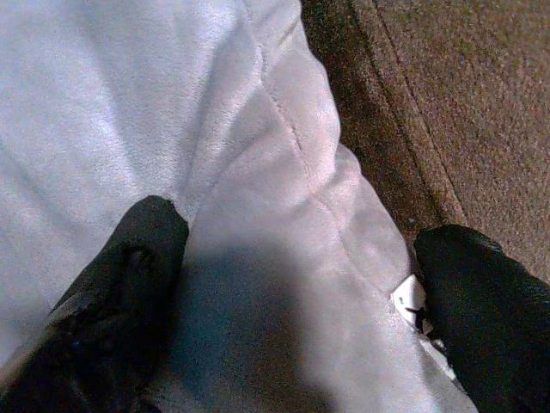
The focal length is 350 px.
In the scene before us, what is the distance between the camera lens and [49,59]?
0.315 ft

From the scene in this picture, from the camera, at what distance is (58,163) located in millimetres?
96

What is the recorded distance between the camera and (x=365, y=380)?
78 millimetres

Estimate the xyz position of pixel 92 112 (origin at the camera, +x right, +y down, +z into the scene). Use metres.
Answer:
(-0.050, -0.025, 0.096)

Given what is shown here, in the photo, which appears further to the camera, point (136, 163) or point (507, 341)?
point (136, 163)

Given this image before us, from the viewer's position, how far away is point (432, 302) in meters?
0.09

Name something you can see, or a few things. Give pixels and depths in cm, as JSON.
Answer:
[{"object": "small white tag", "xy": [411, 303], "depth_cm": 8.9}]

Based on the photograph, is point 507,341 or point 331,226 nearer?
point 507,341

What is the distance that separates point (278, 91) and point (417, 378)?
77 millimetres

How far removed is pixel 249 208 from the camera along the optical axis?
8.7 centimetres

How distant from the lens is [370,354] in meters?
0.08

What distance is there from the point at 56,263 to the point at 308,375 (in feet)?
0.24

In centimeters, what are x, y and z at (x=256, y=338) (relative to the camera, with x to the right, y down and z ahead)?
(-0.4, 2.9, 7.5)

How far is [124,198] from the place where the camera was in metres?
0.10

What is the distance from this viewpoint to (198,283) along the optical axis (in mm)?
79

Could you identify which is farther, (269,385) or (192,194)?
(192,194)

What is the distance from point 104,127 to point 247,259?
55mm

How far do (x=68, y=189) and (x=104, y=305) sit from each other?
50 mm
